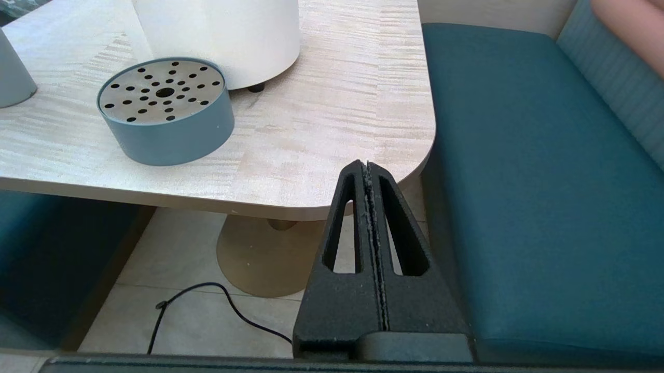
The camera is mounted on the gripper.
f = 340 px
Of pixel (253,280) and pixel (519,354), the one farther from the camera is pixel (253,280).
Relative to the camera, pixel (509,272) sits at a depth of 601 mm.
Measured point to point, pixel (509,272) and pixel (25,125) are 741 mm apart.
